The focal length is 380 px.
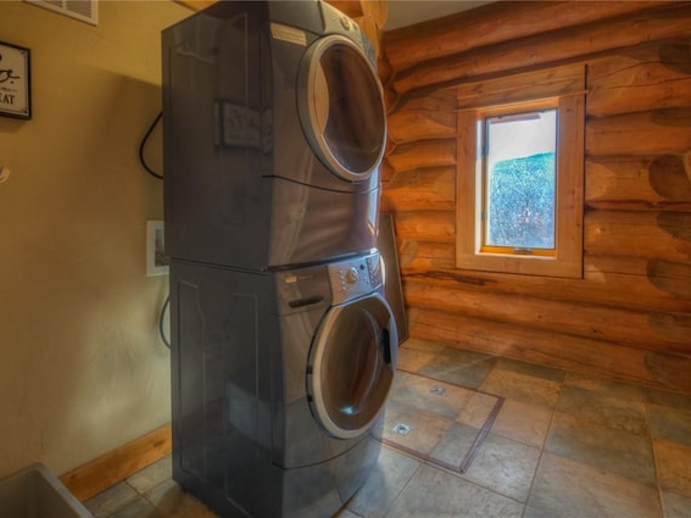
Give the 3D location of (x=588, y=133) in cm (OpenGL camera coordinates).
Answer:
(146, 76, -233)

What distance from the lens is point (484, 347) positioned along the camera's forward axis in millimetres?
2871

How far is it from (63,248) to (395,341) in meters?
1.24

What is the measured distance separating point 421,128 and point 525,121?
711 mm

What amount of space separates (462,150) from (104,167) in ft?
7.31

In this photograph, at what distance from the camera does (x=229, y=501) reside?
1272 mm

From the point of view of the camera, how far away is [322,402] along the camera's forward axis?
115 cm

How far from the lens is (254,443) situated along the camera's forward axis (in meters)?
1.16

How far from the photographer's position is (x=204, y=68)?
1.20m

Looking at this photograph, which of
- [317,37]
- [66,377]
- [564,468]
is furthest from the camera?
[564,468]

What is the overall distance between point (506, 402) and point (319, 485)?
1345 millimetres

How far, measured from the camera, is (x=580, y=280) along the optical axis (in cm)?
245

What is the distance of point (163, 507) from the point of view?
1351mm

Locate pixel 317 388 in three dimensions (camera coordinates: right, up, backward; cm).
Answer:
(-8, -38, -114)

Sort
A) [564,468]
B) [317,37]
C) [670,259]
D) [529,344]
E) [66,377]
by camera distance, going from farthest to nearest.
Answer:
1. [529,344]
2. [670,259]
3. [564,468]
4. [66,377]
5. [317,37]

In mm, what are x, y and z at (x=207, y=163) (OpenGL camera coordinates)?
(-446, 307, -1227)

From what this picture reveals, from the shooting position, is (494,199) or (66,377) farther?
(494,199)

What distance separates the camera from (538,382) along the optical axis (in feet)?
7.87

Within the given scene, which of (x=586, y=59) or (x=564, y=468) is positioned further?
(x=586, y=59)

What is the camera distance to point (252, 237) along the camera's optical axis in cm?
110

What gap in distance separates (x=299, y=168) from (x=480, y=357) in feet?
7.42

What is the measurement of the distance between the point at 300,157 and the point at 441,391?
1.75 m

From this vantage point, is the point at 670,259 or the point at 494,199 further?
the point at 494,199
